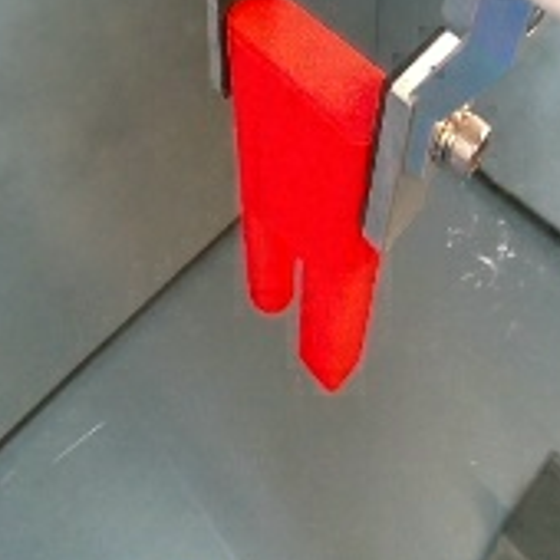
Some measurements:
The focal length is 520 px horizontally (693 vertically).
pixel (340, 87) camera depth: 5 inches
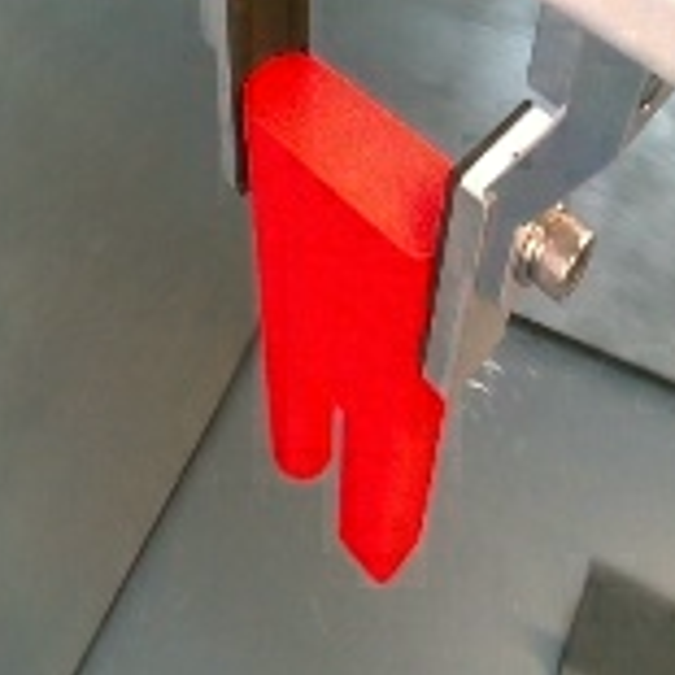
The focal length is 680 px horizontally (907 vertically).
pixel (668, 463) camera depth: 15 inches
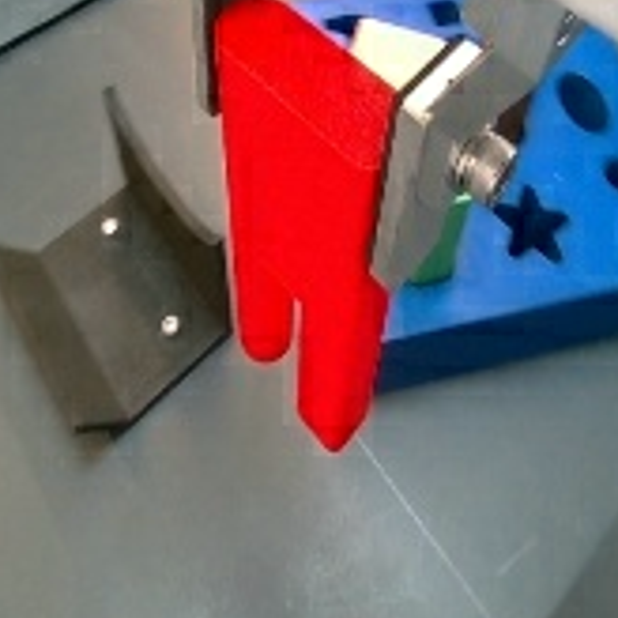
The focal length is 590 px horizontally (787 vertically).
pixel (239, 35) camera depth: 5 inches
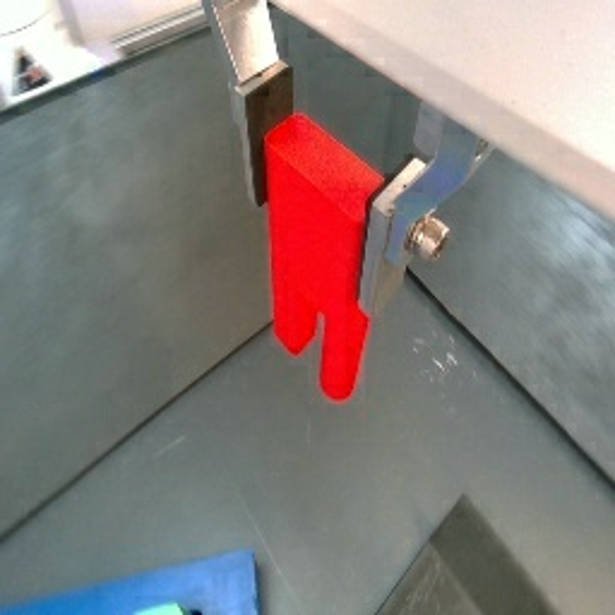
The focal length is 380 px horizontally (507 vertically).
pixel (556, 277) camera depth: 13 inches
